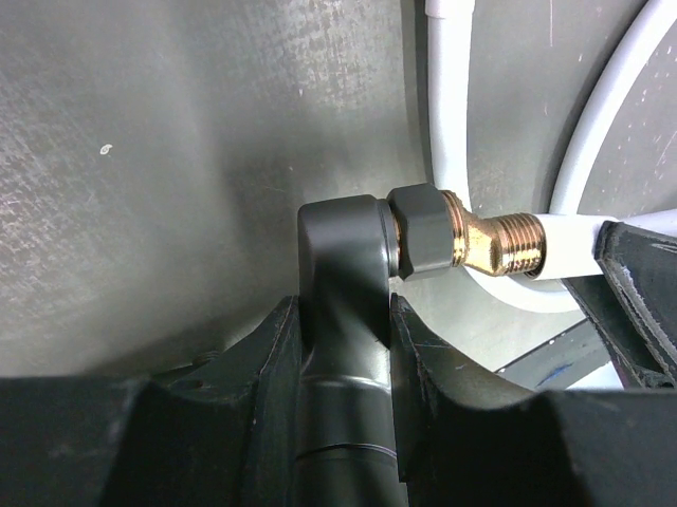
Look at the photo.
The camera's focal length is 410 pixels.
Find the distance between point x=650, y=196 and the camera. (Unit: mm) Answer in a sentence.
I'd estimate 288 mm.
How much greater is the camera distance to point x=373, y=250 than to point x=241, y=427 in mm? Answer in a sentence.
My estimate is 54 mm.
Is it the case that the black T-shaped fitting @ x=340, y=249 lies farther from the camera than point x=152, y=470? (yes/no)
yes
At what distance from the camera does point x=65, y=185 appear in mm? Answer in a sentence.
I'd say 124 mm.
What depth does the camera see point x=371, y=324 at in mm? Answer in a sentence.
The depth is 126 mm.
